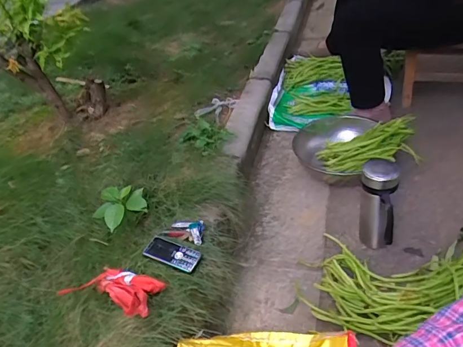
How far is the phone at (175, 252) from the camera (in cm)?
87.9
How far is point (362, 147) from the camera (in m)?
1.160
